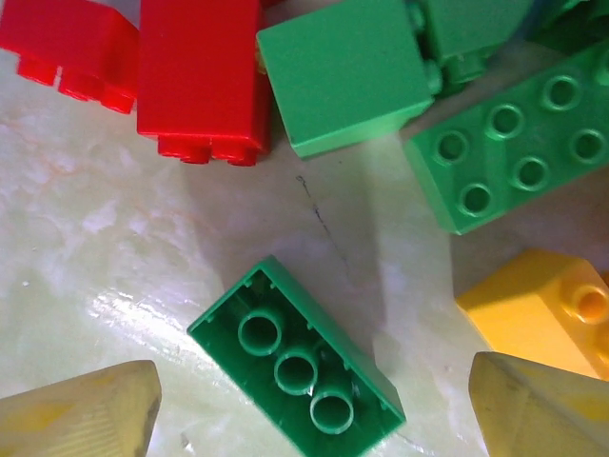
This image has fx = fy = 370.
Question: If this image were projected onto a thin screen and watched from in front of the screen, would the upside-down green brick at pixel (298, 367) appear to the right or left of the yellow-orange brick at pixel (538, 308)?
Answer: Left

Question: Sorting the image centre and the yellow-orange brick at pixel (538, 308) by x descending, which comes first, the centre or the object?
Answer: The object

